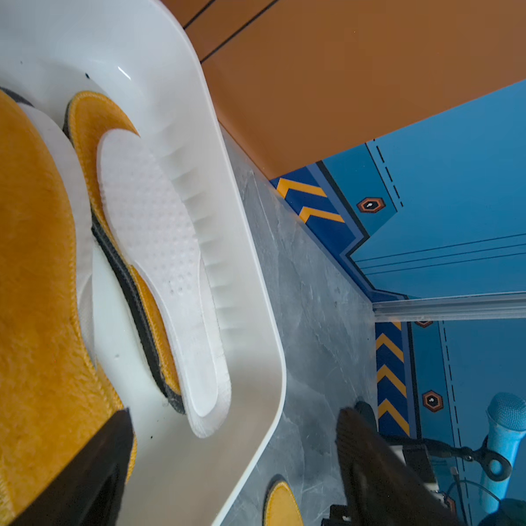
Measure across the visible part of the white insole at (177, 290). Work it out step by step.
True size ≈ 23.5 cm
Endpoints: (112, 129), (227, 412)
Size in pixels = √((227 − 112)² + (412 − 129)²) = 305 px
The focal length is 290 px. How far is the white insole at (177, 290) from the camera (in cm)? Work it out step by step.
Distance from the camera = focal length × true size ÷ size in pixels = 290 × 23.5 ÷ 305 = 22.3 cm
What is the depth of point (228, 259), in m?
0.291
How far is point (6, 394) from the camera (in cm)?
13.8
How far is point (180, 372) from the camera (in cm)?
22.9
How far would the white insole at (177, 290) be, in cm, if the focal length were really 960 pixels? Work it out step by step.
Distance from the camera = focal length × true size ÷ size in pixels = 960 × 23.5 ÷ 305 = 74.0 cm
